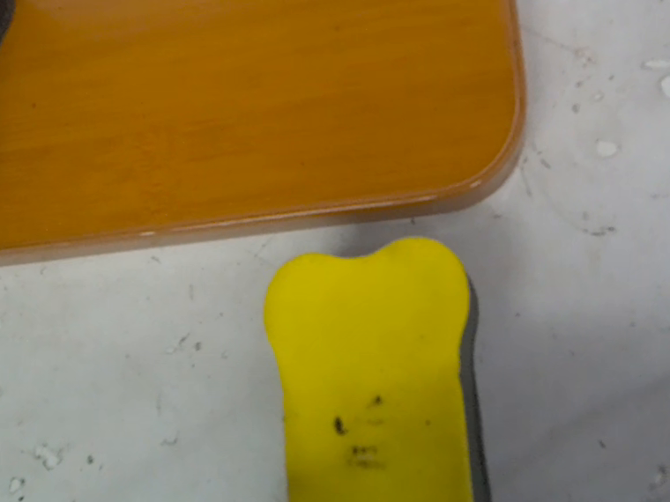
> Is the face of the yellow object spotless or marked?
It is marked with a few dark smudges.
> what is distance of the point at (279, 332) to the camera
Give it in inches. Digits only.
4.4
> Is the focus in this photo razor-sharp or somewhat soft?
Somewhat soft
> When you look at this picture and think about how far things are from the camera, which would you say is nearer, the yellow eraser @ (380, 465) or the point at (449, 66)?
yellow eraser @ (380, 465)
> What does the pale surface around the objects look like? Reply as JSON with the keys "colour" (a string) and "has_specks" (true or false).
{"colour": "greyish white", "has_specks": true}
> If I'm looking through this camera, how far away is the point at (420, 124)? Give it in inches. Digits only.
4.8
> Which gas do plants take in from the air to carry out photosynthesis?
Carbon dioxide
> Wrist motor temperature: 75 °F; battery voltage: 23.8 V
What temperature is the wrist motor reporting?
75 °F
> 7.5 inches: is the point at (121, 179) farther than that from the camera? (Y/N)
N
